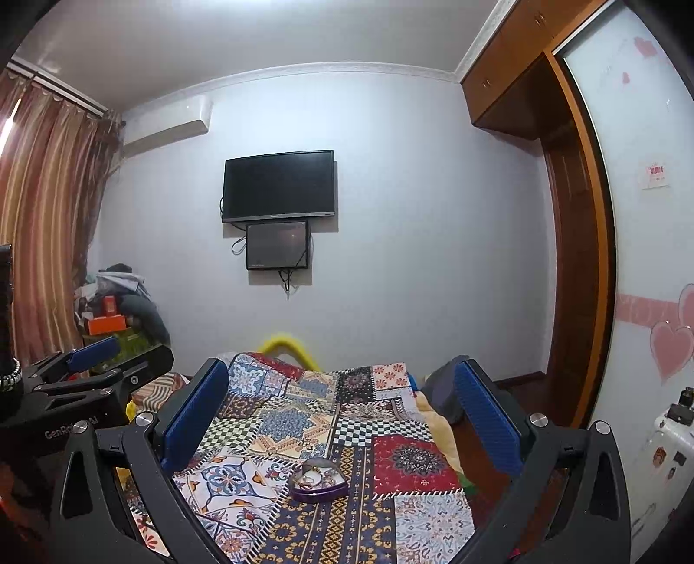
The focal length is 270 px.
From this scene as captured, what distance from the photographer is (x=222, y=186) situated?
1614 millimetres

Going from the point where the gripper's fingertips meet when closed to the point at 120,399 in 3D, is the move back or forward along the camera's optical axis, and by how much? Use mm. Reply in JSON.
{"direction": "back", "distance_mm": 37}

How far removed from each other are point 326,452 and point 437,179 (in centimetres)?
169.3

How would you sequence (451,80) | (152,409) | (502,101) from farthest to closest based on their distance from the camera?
1. (451,80)
2. (502,101)
3. (152,409)

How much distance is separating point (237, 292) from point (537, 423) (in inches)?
69.11

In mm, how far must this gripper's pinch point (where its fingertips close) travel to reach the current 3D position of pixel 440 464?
457

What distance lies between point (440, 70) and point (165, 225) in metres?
2.440

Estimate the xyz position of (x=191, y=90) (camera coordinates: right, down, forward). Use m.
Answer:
(-1.223, -1.641, 1.530)

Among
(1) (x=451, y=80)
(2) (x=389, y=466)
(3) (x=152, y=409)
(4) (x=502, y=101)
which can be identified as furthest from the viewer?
(1) (x=451, y=80)

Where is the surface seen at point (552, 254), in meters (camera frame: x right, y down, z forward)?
(1.682, -0.261, 1.597)

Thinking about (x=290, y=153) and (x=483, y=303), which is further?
(x=483, y=303)

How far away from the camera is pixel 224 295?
1662mm

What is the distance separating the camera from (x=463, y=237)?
1.632m

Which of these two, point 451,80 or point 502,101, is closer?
point 502,101

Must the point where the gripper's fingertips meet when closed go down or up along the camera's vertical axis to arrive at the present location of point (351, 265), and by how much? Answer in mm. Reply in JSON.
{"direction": "up", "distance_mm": 171}

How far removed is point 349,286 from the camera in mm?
1657

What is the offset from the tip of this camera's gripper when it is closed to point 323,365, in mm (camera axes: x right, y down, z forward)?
(-97, 472, 1563)

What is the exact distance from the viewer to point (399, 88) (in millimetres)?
1557

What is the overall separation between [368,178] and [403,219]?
13.68 inches

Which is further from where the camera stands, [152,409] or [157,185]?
[157,185]

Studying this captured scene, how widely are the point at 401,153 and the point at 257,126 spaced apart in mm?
1015

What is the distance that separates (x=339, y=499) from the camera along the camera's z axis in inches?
13.45

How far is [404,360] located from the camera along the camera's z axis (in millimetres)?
1691

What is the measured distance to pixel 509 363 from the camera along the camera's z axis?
1.705 meters

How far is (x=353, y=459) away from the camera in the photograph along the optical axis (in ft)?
1.488

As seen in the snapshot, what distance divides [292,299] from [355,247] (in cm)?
51.0

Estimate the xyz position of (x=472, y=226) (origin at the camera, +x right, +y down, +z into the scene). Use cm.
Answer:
(91.0, -41.4, 162.7)
